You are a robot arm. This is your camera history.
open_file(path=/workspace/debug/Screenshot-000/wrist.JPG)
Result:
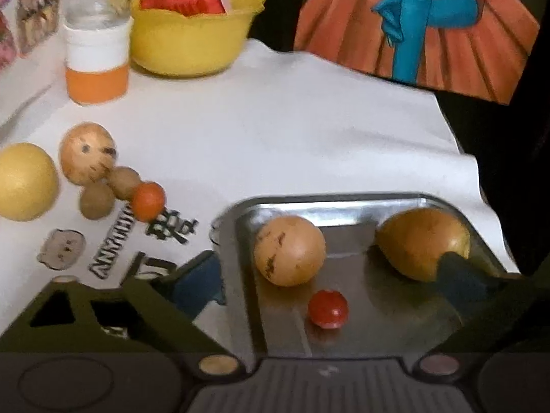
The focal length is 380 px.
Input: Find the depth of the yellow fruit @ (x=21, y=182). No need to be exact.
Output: 202 millimeters
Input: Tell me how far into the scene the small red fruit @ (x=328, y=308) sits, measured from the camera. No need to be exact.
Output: 212 millimeters
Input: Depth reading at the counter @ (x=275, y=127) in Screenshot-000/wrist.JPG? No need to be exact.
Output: 414 millimeters
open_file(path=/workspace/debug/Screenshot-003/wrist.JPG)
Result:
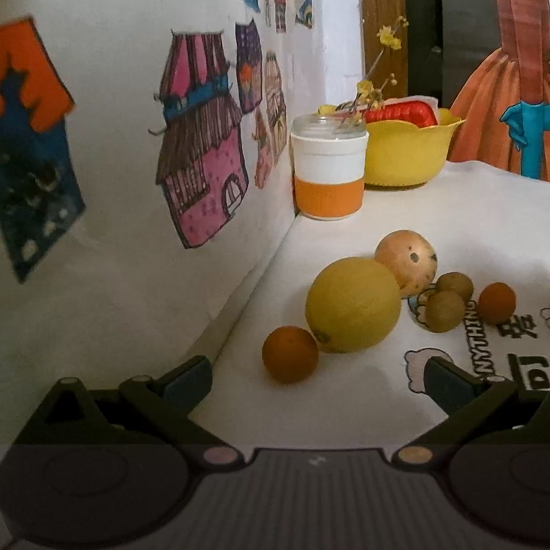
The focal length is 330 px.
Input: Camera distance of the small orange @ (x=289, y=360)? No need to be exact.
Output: 181 millimeters
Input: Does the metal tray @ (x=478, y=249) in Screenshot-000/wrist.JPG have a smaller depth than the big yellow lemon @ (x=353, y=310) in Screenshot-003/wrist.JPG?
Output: no
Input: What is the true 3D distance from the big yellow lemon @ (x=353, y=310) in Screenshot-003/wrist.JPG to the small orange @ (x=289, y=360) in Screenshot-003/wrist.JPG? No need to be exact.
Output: 45 millimeters
